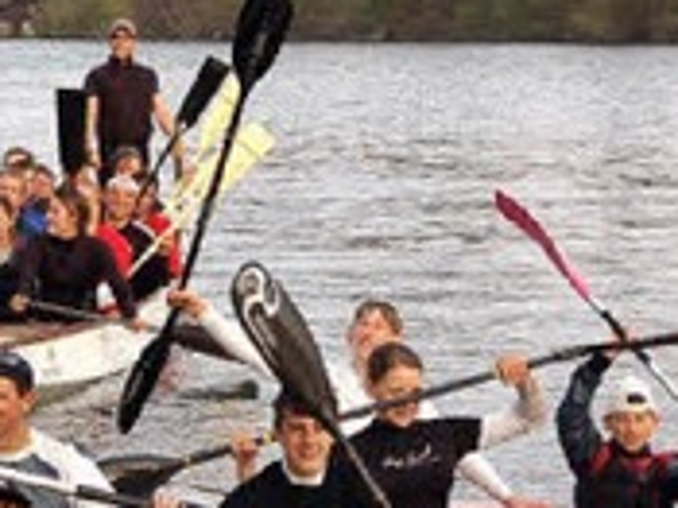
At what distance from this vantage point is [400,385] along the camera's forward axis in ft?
42.2

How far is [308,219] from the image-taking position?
4001cm

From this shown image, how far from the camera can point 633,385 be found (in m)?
14.9

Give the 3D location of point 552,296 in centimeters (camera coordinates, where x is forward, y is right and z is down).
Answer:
(3053, 195, 40)

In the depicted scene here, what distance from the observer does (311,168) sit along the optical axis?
49.7m

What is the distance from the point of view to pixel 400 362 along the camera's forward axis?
1293 cm

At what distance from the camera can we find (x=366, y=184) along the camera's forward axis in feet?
151

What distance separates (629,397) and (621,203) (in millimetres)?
27192

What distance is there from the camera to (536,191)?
44.2 meters

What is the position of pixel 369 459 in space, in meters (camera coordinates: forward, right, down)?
(12.70, 0.12, 0.79)

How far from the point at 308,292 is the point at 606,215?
9.69m

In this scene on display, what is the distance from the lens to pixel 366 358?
13.7 meters

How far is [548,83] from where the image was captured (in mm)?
78589

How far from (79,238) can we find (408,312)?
322 inches

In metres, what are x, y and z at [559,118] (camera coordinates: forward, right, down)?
(63.05, 4.15, -2.56)

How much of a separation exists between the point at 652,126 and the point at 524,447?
128 ft

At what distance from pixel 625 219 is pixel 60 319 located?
19.1 m

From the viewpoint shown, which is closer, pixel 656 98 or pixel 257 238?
pixel 257 238

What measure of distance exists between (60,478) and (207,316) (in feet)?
13.3
